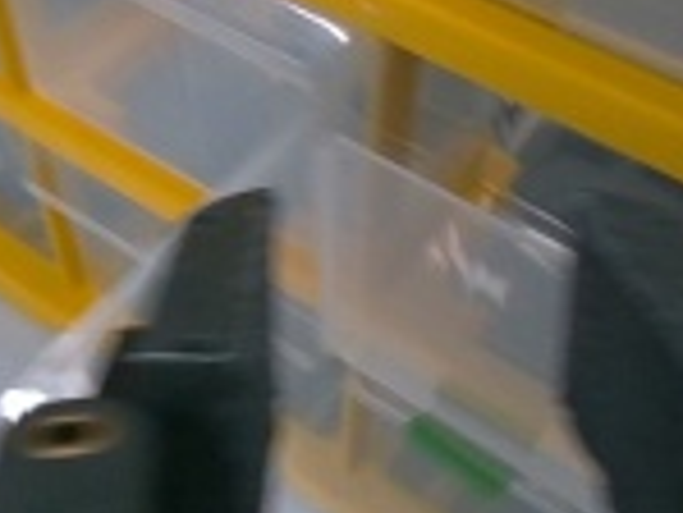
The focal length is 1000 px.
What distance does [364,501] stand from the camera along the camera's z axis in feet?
1.04

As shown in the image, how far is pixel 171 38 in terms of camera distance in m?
0.22

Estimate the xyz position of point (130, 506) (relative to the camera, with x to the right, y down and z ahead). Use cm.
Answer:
(-1.4, 1.6, 6.5)

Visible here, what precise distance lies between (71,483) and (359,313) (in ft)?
0.46

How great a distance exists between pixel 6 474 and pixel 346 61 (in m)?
0.13

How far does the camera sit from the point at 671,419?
8.6cm

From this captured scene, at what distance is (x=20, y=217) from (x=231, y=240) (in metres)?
0.27

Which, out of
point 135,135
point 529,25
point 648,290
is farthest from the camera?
point 135,135

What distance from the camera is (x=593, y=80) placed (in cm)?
15.8

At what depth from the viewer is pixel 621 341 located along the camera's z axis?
0.310ft

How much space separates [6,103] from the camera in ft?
0.93

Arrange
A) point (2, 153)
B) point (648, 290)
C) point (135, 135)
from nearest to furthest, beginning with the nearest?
point (648, 290)
point (135, 135)
point (2, 153)

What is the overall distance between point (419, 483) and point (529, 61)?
172mm

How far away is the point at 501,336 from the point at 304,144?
0.05 metres

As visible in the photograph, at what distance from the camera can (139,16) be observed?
8.74 inches

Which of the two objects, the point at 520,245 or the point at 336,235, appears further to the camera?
the point at 336,235

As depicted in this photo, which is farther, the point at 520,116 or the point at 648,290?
the point at 520,116

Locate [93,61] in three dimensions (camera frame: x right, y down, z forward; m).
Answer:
(-0.063, -0.049, 0.250)

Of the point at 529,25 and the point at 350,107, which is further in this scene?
the point at 350,107

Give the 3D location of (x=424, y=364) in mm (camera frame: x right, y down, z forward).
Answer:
(17, 22, 208)

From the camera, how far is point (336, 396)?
29.4cm

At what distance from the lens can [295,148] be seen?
0.18 meters
